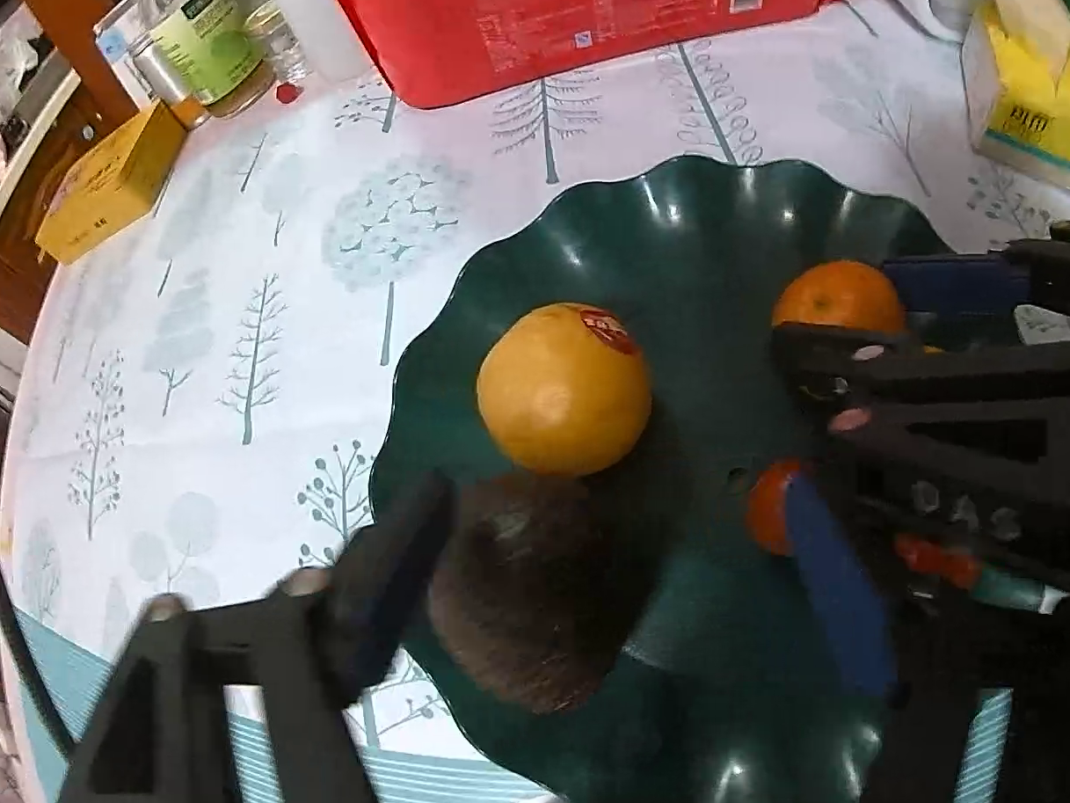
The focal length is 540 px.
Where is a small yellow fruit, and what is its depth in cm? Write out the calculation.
Position in the image: (564, 383)
Edge pixels: (496, 444), (633, 341)
Apparent size = √((633 − 496)² + (444 − 341)²) = 171 px
True size ≈ 5.1 cm
Distance = focal length × true size ÷ apparent size = 540 × 5.1 ÷ 171 = 16.1 cm
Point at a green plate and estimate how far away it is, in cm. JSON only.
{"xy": [721, 721], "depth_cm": 13.8}
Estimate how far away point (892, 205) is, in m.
0.188
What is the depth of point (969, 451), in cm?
6.7
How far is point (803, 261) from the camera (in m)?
0.202
